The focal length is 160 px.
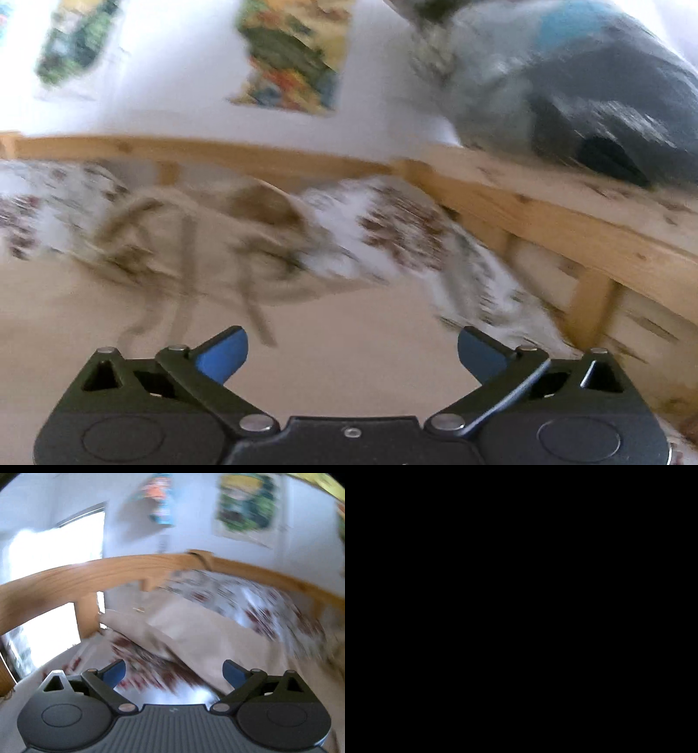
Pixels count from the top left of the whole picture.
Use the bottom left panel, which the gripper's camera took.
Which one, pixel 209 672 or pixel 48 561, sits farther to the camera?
pixel 48 561

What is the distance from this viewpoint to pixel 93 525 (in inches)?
34.11

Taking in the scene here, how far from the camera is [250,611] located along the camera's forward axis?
0.351 m

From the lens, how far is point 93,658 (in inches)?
7.35

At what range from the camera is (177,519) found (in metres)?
0.643

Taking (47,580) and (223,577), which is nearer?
(47,580)

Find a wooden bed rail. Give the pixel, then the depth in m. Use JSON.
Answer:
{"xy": [107, 572], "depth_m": 0.233}

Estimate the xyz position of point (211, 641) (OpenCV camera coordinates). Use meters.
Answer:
(0.069, 0.051, 0.275)

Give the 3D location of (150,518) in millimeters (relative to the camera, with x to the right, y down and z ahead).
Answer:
(-110, -472, 694)

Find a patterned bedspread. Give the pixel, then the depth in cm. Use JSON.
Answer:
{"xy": [259, 606], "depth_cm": 39.8}

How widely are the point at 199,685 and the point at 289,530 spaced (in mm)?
652

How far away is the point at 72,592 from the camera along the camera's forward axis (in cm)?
18.1

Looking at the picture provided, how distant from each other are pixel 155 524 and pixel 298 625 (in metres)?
0.747

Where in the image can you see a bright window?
(54,548)

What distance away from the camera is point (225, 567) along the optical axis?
567 mm

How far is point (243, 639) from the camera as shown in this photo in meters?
0.302

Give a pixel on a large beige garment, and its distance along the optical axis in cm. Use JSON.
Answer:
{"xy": [200, 628], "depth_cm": 29.2}

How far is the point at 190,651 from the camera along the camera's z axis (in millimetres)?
242

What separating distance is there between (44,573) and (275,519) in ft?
2.341

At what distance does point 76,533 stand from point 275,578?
50.91 inches
